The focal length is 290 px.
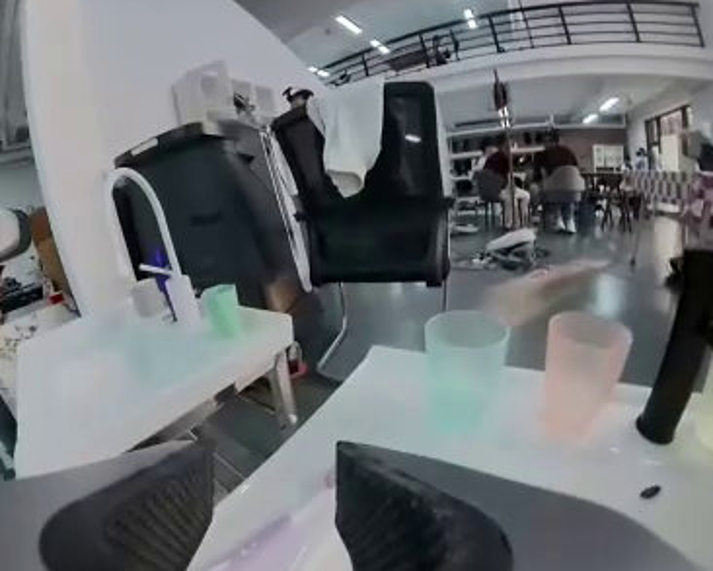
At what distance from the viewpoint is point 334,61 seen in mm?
5353

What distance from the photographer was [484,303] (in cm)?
176.9

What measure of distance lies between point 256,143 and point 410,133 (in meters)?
0.545

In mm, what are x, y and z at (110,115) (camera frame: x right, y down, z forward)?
(-1508, -1161, 1323)

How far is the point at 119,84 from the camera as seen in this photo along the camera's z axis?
1355 mm

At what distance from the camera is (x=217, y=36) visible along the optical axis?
2006mm

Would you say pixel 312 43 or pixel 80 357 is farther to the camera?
pixel 312 43

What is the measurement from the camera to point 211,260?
3.040 feet

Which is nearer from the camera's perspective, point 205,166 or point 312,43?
point 205,166

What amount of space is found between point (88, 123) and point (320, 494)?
1308mm

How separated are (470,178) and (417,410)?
5.597m

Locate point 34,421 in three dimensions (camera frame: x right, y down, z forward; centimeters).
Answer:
(-45.3, 20.2, 23.4)

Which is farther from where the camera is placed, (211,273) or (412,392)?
(211,273)

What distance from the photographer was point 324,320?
63.37 inches

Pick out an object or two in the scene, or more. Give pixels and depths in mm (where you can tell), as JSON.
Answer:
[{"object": "toothbrush", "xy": [250, 534]}, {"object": "green cup", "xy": [462, 367], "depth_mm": 275}]

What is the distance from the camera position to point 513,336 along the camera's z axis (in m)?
1.366

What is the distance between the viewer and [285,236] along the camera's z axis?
118.2cm

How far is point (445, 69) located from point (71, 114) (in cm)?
554.3
